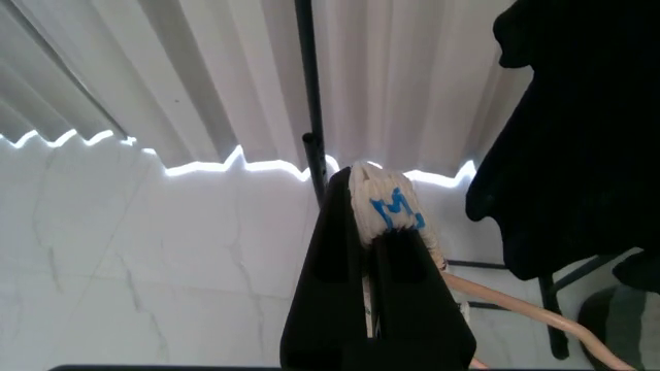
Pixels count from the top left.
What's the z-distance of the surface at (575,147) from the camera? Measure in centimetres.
around 57.8 centimetres
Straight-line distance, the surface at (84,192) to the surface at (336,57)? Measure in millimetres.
around 1214 millimetres
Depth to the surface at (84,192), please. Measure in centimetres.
around 142.2 centimetres
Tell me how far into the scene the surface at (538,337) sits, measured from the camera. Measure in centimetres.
around 105.4 centimetres
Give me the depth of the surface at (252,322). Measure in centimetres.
around 113.5 centimetres
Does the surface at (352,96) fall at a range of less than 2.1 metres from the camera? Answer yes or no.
yes
